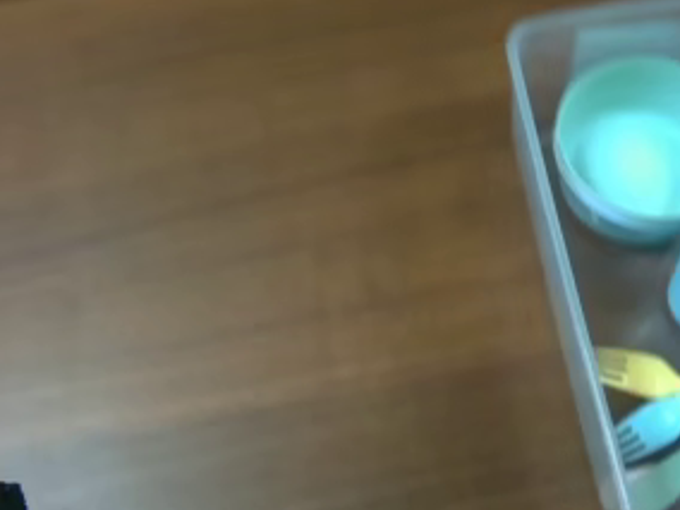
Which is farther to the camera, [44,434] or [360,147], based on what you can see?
[360,147]

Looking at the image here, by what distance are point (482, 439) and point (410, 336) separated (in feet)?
0.261

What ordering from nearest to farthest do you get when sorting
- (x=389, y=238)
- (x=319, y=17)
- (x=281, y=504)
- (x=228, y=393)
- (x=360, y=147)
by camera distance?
1. (x=281, y=504)
2. (x=228, y=393)
3. (x=389, y=238)
4. (x=360, y=147)
5. (x=319, y=17)

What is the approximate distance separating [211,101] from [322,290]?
0.183m

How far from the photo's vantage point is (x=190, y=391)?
0.505 m

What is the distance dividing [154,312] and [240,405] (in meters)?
0.091

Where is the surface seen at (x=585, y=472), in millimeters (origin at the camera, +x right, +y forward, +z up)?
(146, 451, -129)

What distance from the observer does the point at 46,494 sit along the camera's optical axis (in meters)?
0.489

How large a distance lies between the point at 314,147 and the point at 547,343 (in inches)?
8.63

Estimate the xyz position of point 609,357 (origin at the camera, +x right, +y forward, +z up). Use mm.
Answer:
(168, 471, -64)

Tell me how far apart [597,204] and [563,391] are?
11.8 cm

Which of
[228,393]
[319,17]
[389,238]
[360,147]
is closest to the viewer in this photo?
[228,393]

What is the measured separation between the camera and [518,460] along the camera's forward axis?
0.459m

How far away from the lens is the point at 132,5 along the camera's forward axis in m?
0.654

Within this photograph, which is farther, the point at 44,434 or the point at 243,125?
the point at 243,125

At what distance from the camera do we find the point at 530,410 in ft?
1.543

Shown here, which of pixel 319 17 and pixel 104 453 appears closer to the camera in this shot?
pixel 104 453

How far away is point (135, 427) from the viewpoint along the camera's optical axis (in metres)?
0.500

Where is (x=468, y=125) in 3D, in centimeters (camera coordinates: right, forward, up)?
(9.5, 56.5, 9.5)

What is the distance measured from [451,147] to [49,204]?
294mm

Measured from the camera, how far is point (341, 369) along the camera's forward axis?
498mm

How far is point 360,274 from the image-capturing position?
0.525 metres

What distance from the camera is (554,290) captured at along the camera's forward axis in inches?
19.66
